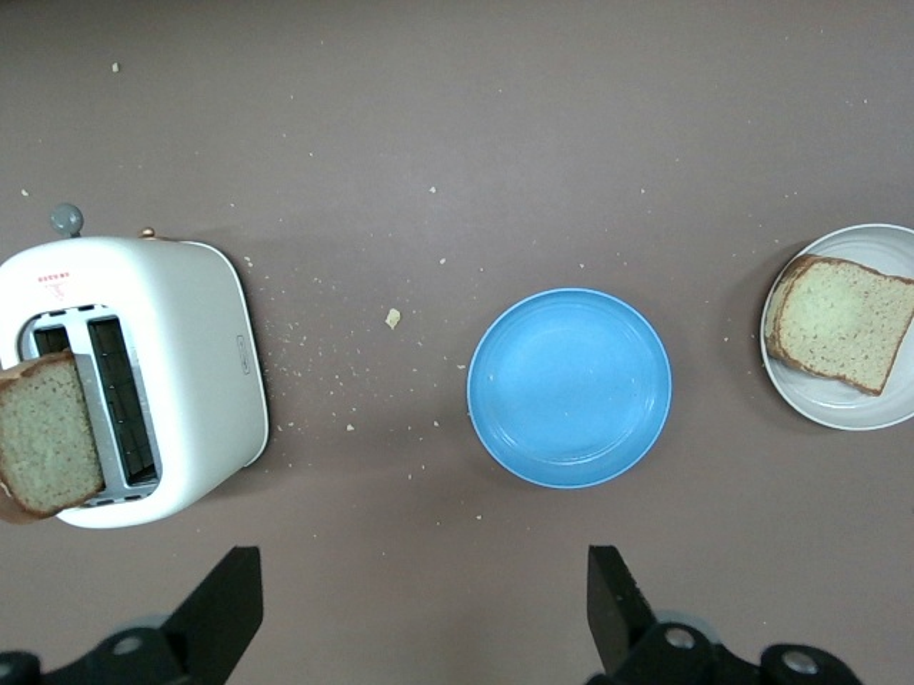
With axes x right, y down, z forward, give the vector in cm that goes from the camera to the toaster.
-22.9, -2.8, 40.1
